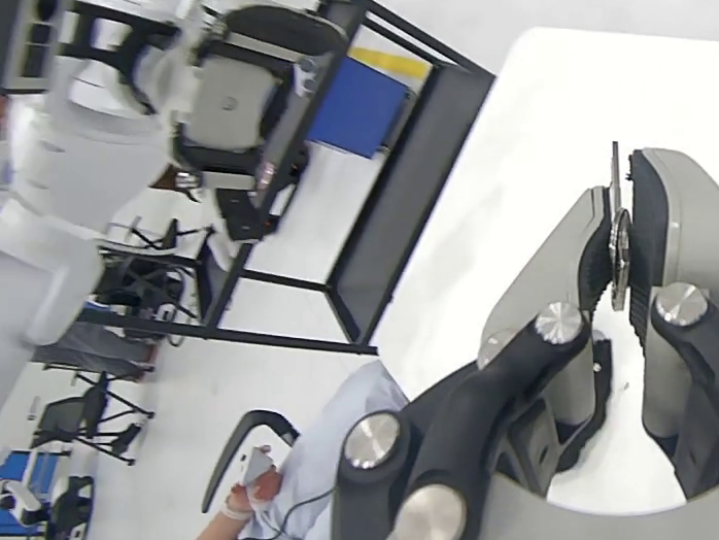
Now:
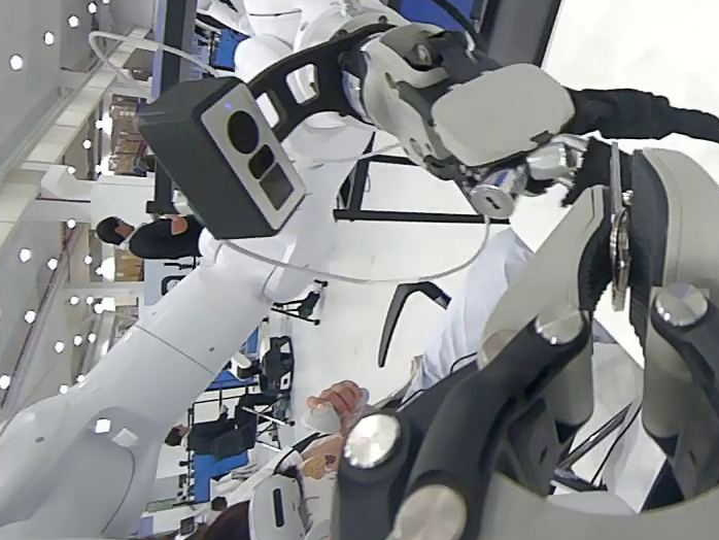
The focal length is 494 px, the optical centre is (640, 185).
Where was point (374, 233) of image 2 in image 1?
[224, 358]
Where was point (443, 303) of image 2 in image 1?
[290, 439]
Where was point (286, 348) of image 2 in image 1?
[87, 492]
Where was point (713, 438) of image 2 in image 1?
on the gripper
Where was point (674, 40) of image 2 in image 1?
[547, 199]
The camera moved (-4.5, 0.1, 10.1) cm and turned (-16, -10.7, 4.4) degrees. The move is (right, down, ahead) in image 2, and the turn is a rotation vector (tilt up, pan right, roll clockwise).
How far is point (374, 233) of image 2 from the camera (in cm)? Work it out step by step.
Same point in image 1: (224, 358)
Lens distortion: too large to triangulate
Depth ≈ 349.9 cm
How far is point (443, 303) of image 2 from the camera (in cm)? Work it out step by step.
Same point in image 1: (290, 439)
Lens distortion: too large to triangulate
Depth ≈ 118.4 cm
